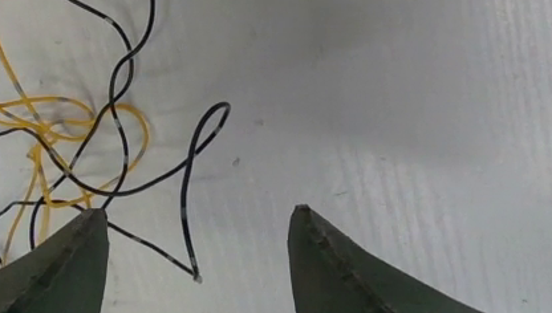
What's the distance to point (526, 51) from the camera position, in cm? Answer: 17.0 centimeters.
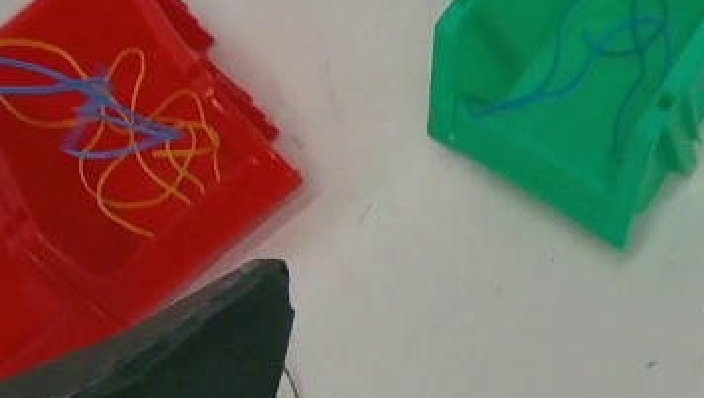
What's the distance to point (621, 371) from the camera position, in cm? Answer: 38.7 centimeters.
